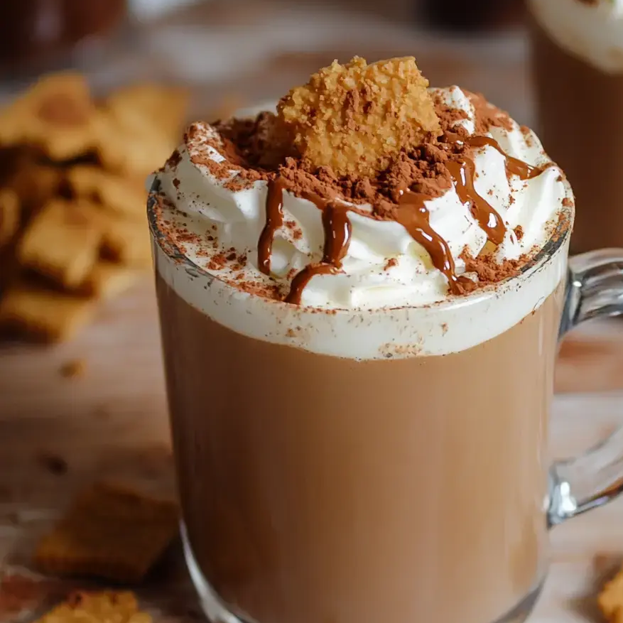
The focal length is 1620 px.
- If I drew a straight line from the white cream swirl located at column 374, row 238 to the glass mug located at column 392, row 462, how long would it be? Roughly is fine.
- 5 cm or so.
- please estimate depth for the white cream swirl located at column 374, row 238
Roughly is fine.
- 31 cm from the camera.
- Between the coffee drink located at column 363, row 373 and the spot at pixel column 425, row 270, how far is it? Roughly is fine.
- Best guess: 2 cm.
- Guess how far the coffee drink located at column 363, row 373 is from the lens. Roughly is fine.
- Estimated at 32 cm.
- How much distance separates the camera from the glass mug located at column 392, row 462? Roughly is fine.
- Approximately 33 cm.
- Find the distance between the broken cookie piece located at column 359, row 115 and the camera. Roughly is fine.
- Close to 33 cm.
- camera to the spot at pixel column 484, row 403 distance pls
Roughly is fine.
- 33 cm, roughly.
